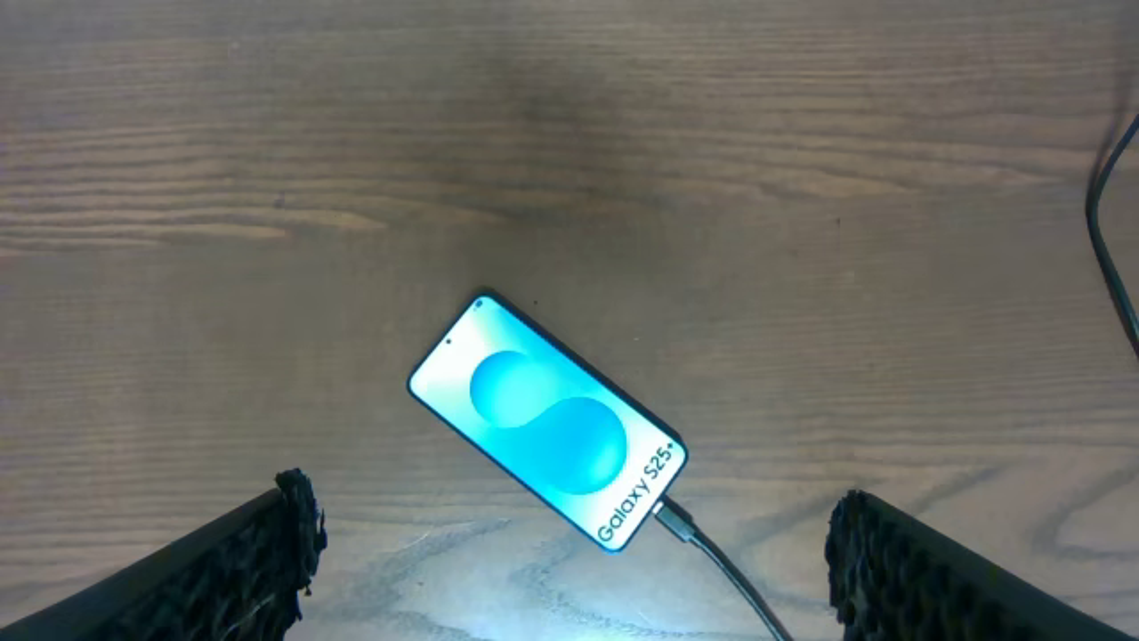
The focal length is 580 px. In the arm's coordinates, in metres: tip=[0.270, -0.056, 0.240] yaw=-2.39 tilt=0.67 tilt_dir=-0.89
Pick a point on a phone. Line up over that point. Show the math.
Phone: at (536, 408)
Going straight down, the gripper lands at: (548, 470)
Offset right in the picture: about -0.007 m
Offset up in the picture: about 0.035 m
Picture right, in the arm's axes = (cos(yaw), sin(yaw)) = (cos(-2.39), sin(-2.39)) = (-0.731, -0.683)
Picture up, in the arm's axes = (-sin(yaw), cos(yaw)) = (0.683, -0.731)
Move = offset right * picture right + offset up * picture up = -0.007 * (-0.731, -0.683) + 0.035 * (0.683, -0.731) = (0.029, -0.021) m
Goal = tip + move = (0.270, -0.056) + (0.029, -0.021) = (0.299, -0.077) m
Length of the move = sqrt(0.029^2 + (-0.021)^2) = 0.036 m
Lined up before moving (within 0.02 m)? 0.036 >= 0.02, so no
